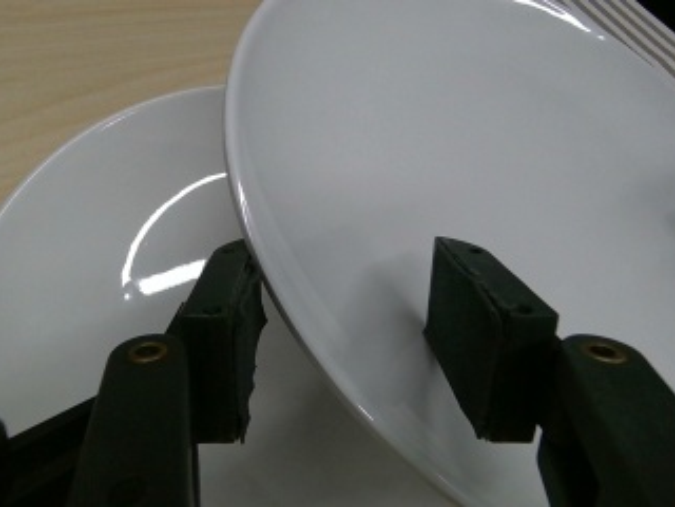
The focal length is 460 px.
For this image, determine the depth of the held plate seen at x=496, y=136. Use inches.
6.5 inches.
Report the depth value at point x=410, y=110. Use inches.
6.0 inches.
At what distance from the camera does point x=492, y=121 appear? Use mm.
168 millimetres.
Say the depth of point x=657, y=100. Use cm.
19.2 centimetres.
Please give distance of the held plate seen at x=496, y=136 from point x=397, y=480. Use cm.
12.1 centimetres.
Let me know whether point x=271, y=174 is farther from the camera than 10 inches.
No.
